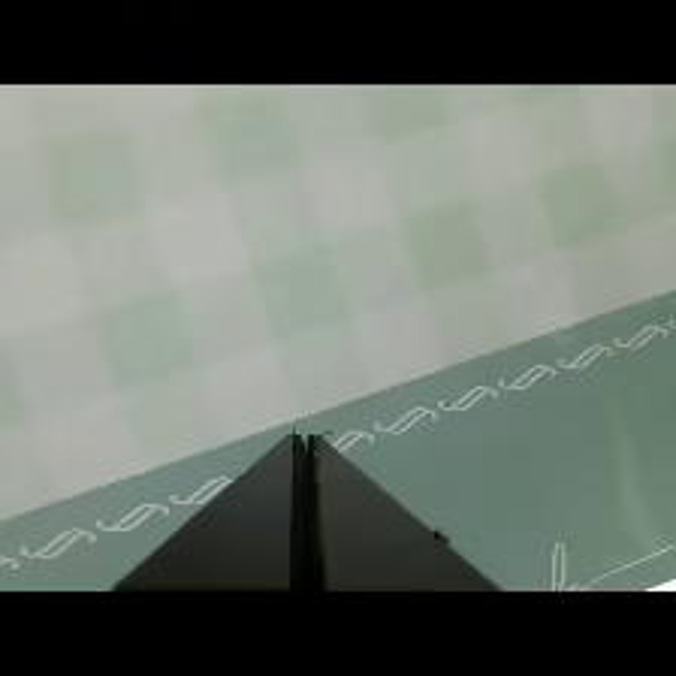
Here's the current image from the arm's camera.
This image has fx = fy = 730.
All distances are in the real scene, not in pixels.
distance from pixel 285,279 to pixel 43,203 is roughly 11.4 cm
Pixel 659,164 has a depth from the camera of 38.9 cm.
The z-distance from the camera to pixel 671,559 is 38.8 cm.
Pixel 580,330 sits 37.9 cm from the camera.
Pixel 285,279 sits 34.6 cm from the camera.
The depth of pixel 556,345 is 37.6 cm.
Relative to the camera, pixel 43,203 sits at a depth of 32.4 cm.
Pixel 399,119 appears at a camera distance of 35.9 cm.
